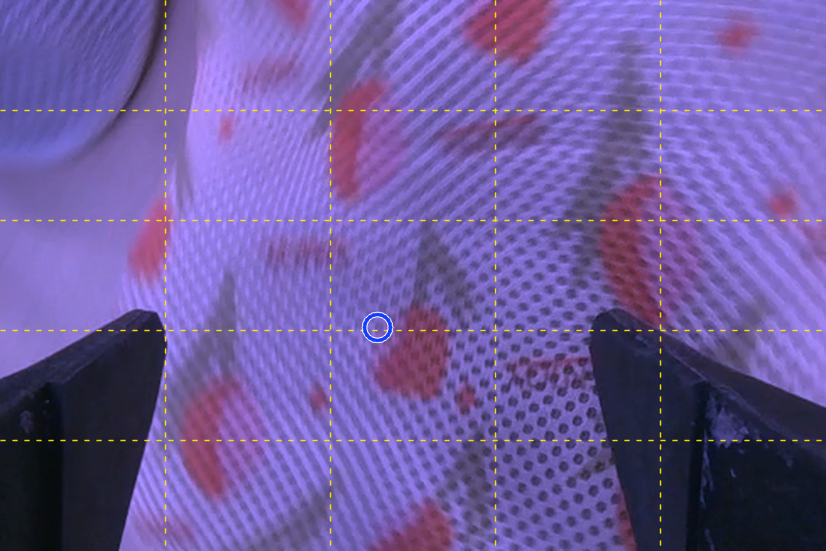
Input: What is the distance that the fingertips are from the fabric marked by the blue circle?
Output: 1.5 cm.
